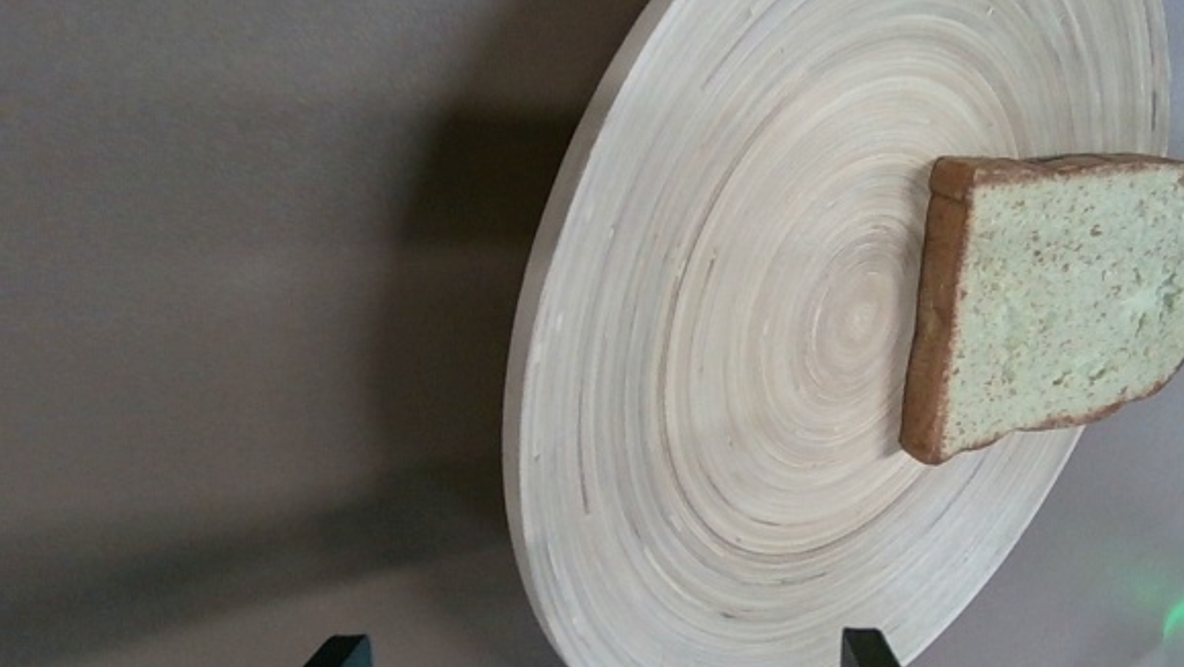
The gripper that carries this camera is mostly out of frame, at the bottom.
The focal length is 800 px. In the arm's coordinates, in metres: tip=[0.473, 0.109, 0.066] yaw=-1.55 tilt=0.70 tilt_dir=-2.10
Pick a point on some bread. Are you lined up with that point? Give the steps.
Bread: at (1070, 267)
Where the gripper would land if it went straight down: (543, 571)
Gap right in the image ≈ 0.229 m
Gap up in the image ≈ 0.026 m
Image right, in the arm's axes = (cos(yaw), sin(yaw)) = (cos(-1.55), sin(-1.55)) = (0.021, -1.000)
Image up, in the arm's axes = (-sin(yaw), cos(yaw)) = (1.000, 0.021)
Move = gap right × image right + gap up × image up = 0.229 × (0.021, -1.000) + 0.026 × (1.000, 0.021) = (0.031, -0.228) m
Target = tip + move = (0.473, 0.109) + (0.031, -0.228) = (0.504, -0.119) m
Distance to move = √(0.031² + (-0.228)²) = 0.230 m
Lined up (within 0.02 m)? 0.230 ≥ 0.02, so no
